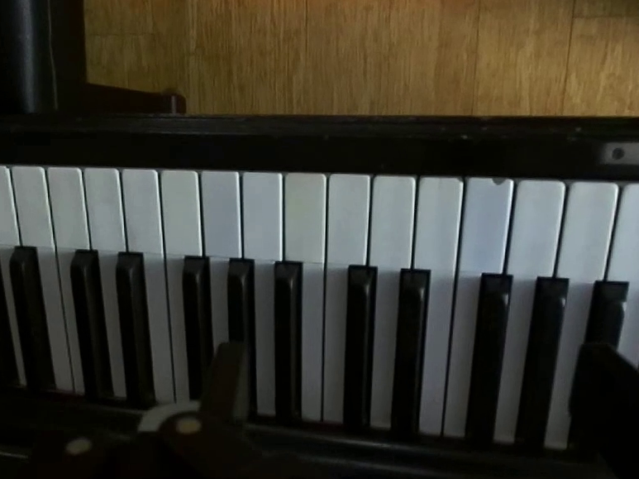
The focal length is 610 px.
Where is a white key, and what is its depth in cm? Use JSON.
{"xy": [591, 195], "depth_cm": 29.0}
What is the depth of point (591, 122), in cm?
32.3
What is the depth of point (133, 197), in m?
0.34
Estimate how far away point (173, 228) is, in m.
0.34
